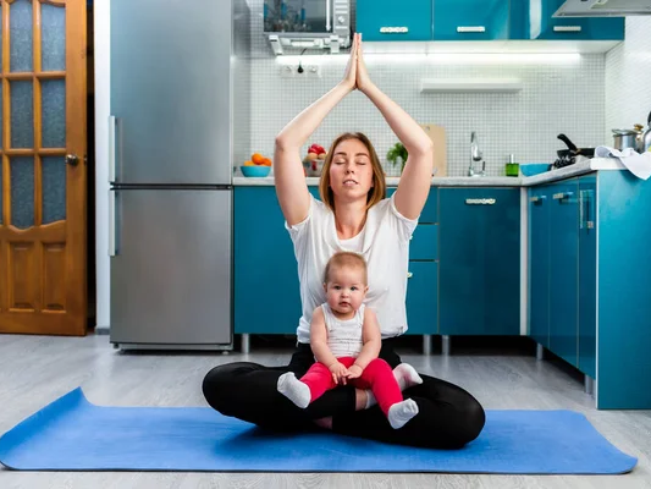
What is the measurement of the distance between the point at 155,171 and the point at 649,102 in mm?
2470

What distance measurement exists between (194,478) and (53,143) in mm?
3322

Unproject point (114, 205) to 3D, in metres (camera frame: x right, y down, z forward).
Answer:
(-1.07, -0.20, 3.84)

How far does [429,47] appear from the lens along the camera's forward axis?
4.25 meters

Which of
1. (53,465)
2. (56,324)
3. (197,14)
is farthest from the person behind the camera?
(56,324)

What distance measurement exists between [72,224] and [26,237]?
1.08 feet

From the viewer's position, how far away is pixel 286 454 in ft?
6.50

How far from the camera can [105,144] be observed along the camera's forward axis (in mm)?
4544

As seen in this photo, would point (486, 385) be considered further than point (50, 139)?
No

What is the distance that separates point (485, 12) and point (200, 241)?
1.96 metres

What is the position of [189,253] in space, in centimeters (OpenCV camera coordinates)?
(-69, 5, 382)

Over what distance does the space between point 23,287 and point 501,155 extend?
3.00 metres

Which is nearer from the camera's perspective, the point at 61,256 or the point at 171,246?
the point at 171,246

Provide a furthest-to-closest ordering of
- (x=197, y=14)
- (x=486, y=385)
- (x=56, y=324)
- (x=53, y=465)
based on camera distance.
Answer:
1. (x=56, y=324)
2. (x=197, y=14)
3. (x=486, y=385)
4. (x=53, y=465)

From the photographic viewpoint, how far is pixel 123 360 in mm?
3664

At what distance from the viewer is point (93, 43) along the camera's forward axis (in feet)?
15.5

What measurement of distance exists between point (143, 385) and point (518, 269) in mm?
1943

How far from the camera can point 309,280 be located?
2.25 m

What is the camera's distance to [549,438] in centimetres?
215

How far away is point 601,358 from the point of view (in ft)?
8.62

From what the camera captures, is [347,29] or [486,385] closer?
[486,385]

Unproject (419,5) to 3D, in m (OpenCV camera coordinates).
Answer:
(0.51, -1.29, 4.06)

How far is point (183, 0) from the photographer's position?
380cm
